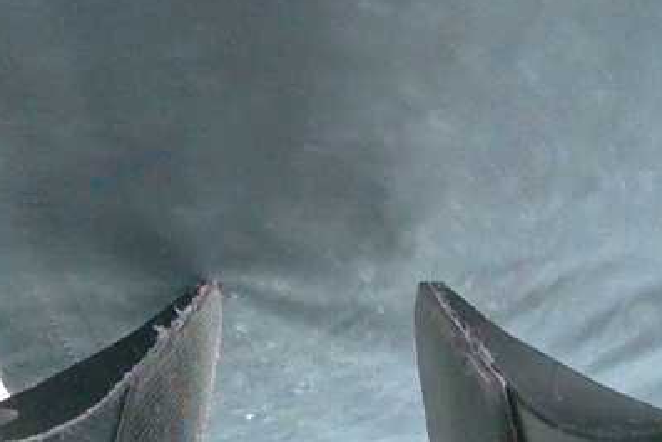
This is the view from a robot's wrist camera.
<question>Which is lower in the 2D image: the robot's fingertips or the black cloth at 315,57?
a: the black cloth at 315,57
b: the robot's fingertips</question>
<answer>b</answer>
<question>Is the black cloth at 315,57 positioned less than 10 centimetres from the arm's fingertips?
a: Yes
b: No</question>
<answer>a</answer>
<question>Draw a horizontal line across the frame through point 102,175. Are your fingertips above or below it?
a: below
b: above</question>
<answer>a</answer>
